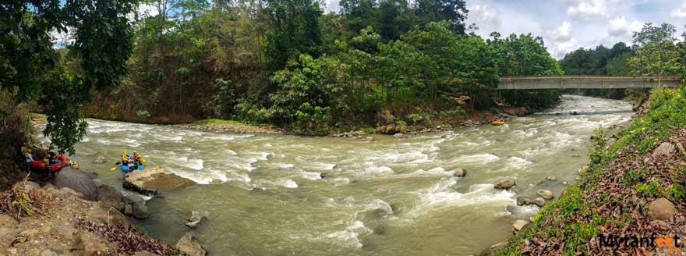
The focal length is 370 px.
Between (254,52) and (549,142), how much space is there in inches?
1042

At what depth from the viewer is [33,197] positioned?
723 cm

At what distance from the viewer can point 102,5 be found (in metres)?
8.45

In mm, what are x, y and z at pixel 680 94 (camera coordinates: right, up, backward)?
(15060, 1480, -16547)

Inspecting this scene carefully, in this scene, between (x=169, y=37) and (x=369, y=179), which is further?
(x=169, y=37)

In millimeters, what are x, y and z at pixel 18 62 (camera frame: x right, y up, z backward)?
(-6902, 1400, -7875)

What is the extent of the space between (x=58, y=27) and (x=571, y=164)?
57.3 ft

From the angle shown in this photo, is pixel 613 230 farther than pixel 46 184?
No

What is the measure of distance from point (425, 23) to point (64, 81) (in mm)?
43634

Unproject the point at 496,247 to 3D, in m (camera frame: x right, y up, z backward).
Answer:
(3.29, -2.54, -7.92)

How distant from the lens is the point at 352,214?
11.0 meters

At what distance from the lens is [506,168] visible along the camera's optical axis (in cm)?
1502

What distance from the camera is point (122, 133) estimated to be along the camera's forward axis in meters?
23.9

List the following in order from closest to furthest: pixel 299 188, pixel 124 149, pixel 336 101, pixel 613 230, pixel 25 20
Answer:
pixel 613 230 < pixel 25 20 < pixel 299 188 < pixel 124 149 < pixel 336 101

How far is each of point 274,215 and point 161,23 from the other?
29076 millimetres

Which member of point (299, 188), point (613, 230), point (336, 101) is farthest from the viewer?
point (336, 101)

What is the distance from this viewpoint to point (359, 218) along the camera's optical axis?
35.1 ft

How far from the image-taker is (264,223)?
10414 millimetres

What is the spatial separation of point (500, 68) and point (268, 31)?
23821 millimetres

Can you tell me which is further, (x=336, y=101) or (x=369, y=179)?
(x=336, y=101)

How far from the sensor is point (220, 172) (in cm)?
1531

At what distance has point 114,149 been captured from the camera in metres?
18.4

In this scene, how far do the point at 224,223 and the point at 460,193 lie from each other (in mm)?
7563
